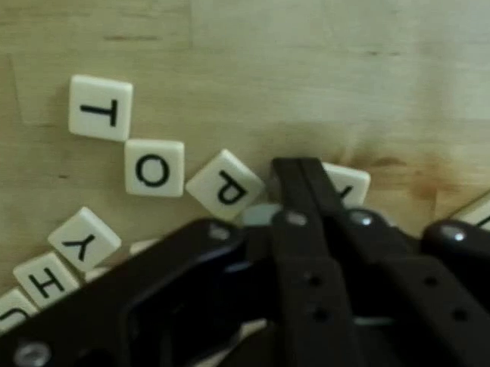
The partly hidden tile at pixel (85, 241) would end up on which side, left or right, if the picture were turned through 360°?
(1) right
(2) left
(2)

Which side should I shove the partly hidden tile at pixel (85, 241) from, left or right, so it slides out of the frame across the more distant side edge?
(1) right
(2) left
(2)

